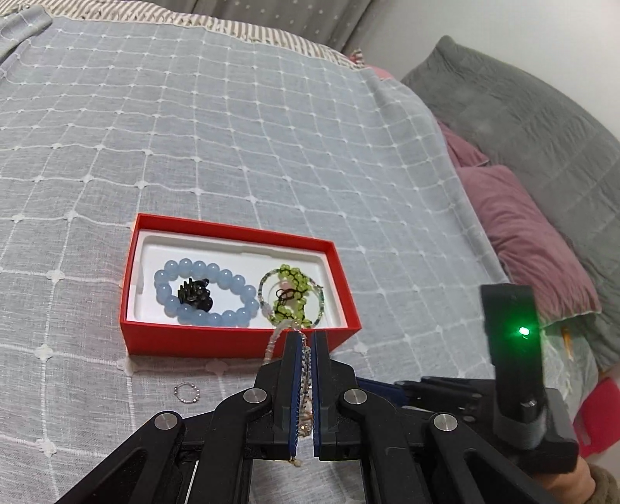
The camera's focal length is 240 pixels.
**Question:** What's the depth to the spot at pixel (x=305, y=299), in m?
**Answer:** 0.234 m

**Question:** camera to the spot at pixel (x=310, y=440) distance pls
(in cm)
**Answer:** 19.5 cm

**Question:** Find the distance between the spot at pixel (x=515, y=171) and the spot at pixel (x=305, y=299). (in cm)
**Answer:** 105.6 cm

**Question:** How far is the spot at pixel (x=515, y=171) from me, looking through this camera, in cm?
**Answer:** 83.8 cm

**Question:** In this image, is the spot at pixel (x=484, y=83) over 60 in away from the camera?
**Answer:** No

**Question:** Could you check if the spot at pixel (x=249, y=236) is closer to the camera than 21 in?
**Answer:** Yes

